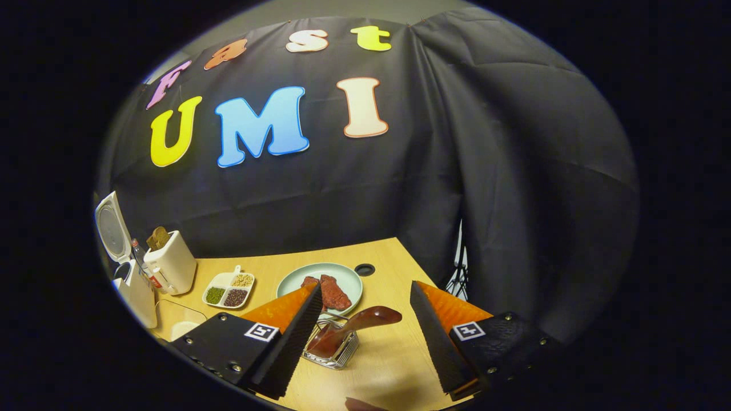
From the camera, how far is pixel (502, 240) (metres)?
Answer:
0.495 m.
Please estimate how far pixel (502, 240) lies from pixel (355, 205). Answer in metres.
Answer:
0.544 m.
Depth of pixel (299, 181) from the viewer (metres)?
Answer:
0.591 m.
